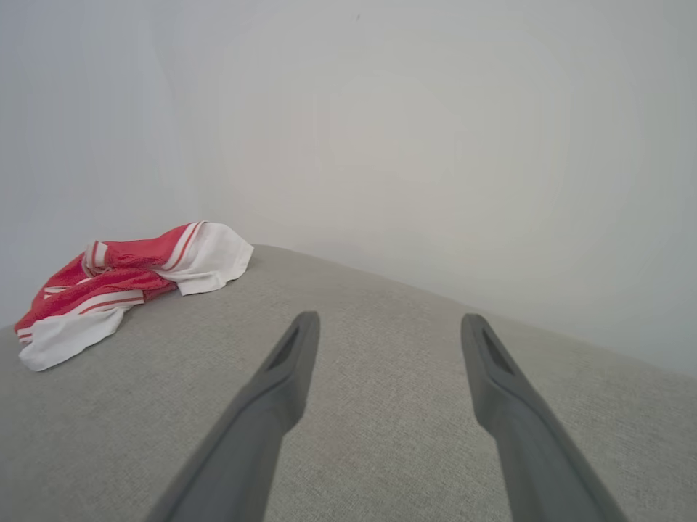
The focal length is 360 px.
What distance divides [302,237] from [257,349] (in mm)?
413

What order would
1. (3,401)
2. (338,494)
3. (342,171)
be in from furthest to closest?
(342,171), (3,401), (338,494)

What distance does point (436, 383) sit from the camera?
29.6cm

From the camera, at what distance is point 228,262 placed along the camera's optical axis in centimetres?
51.1

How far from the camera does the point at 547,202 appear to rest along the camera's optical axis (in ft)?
1.474

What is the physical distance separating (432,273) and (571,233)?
8.59 inches

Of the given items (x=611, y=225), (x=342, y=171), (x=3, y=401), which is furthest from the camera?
(x=342, y=171)

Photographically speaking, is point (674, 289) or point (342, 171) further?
point (342, 171)

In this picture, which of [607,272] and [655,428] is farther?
[607,272]

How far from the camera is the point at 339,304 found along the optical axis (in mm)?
426

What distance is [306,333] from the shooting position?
3.80 inches

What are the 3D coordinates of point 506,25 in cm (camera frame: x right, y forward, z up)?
(18.5, 40.2, 27.8)

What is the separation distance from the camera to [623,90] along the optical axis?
361 mm

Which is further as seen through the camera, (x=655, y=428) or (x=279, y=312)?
(x=279, y=312)

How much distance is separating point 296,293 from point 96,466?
24.7 cm

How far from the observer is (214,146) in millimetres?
805

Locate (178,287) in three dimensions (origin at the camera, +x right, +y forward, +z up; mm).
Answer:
(-220, 492, -35)

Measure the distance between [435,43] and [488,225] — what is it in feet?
0.832

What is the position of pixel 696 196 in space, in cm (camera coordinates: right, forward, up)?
(38.3, 35.4, 7.2)

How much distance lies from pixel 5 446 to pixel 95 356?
0.097m

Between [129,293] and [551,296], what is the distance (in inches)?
21.36

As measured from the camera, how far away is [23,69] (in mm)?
714

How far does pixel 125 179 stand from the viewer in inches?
35.07
